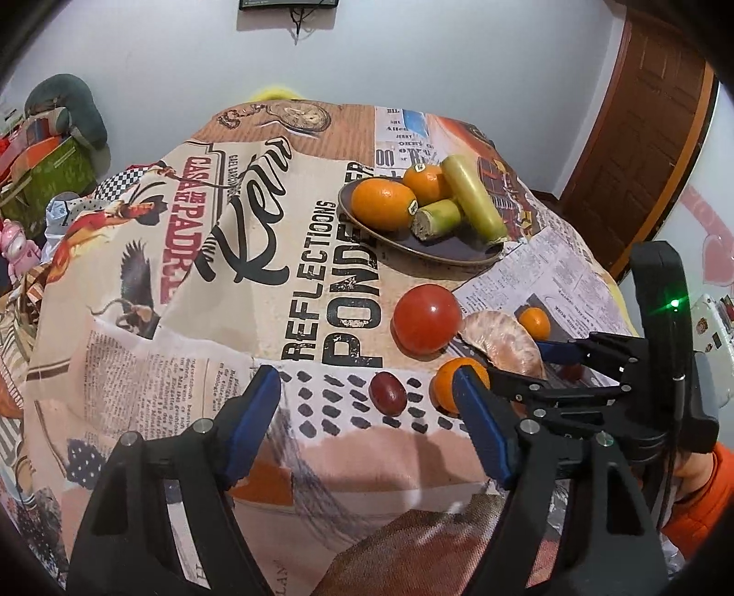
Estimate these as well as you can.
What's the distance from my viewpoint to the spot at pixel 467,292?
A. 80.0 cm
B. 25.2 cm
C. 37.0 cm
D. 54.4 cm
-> B
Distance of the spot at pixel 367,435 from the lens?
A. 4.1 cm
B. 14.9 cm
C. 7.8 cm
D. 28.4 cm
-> B
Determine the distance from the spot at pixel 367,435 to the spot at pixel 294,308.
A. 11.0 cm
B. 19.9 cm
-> A
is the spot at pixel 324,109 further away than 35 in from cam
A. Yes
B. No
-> B
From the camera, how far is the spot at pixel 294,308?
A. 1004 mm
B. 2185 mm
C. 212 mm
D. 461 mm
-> C
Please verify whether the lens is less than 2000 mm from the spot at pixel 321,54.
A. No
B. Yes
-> B
